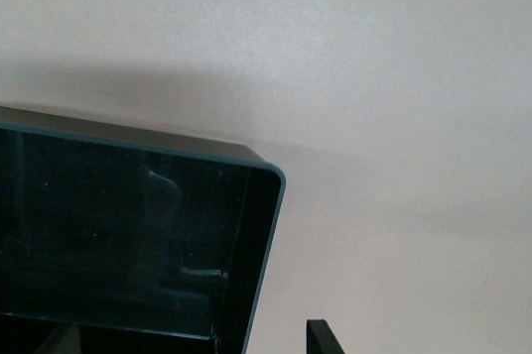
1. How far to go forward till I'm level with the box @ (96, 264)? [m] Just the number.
0.234
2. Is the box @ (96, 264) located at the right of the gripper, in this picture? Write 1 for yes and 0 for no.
0
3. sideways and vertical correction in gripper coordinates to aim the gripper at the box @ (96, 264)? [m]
left 0.115, down 0.048
